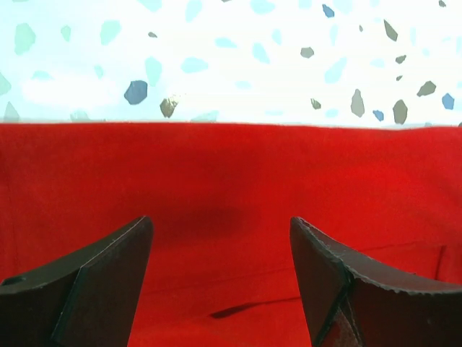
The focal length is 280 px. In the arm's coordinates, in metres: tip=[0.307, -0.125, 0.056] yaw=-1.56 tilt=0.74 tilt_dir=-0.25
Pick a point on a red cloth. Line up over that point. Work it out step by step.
Red cloth: pixel (220, 188)
Going straight down, the gripper lands at: (208, 205)
Gap right in the picture ≈ 0.008 m
Gap up in the picture ≈ 0.011 m
Picture right, in the arm's axes = (cos(yaw), sin(yaw)) = (cos(-1.56), sin(-1.56)) = (0.011, -1.000)
Picture up, in the arm's axes = (-sin(yaw), cos(yaw)) = (1.000, 0.011)
Move = gap right * picture right + gap up * picture up = 0.008 * (0.011, -1.000) + 0.011 * (1.000, 0.011) = (0.011, -0.008) m
Goal = tip + move = (0.307, -0.125) + (0.011, -0.008) = (0.318, -0.133) m
Distance to move = sqrt(0.011^2 + (-0.008)^2) = 0.014 m
Lined up before the move (within 0.02 m)? 0.014 < 0.02, so yes
